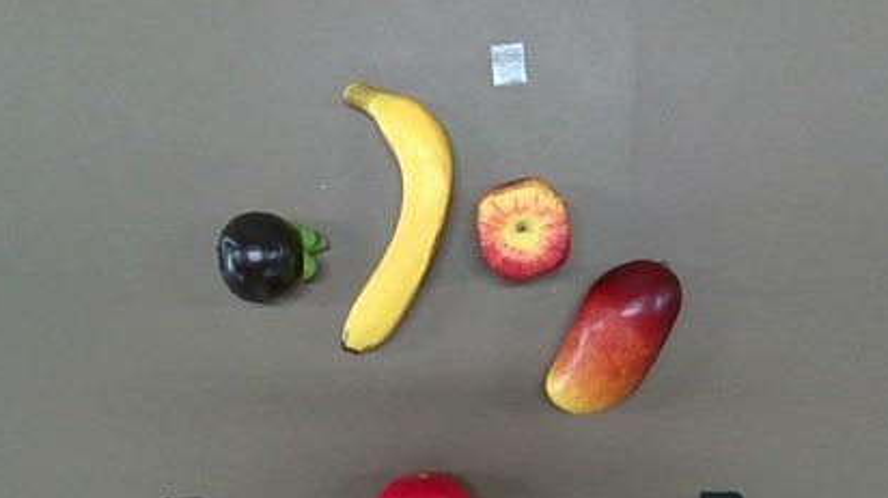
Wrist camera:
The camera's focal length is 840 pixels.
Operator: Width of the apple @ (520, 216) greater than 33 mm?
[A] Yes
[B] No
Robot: [A] Yes
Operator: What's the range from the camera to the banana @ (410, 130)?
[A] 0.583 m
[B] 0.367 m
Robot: [A] 0.583 m
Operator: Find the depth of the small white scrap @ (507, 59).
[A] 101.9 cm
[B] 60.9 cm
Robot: [B] 60.9 cm
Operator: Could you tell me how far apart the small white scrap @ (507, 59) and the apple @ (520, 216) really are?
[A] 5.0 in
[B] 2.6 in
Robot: [A] 5.0 in
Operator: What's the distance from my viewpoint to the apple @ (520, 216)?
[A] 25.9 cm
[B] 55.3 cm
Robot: [B] 55.3 cm
